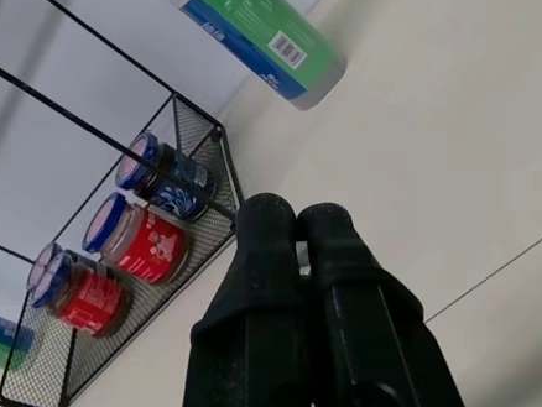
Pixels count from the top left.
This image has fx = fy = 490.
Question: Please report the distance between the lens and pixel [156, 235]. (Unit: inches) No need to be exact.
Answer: It's roughly 16 in from the lens.

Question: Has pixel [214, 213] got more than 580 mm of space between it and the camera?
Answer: no

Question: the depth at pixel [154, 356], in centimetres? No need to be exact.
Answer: 40 cm or so.

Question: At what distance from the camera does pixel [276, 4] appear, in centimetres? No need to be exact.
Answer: It's about 36 cm away.

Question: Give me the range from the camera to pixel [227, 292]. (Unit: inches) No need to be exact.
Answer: Roughly 3 in.

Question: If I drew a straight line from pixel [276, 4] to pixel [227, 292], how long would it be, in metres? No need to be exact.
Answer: That's roughly 0.33 m.

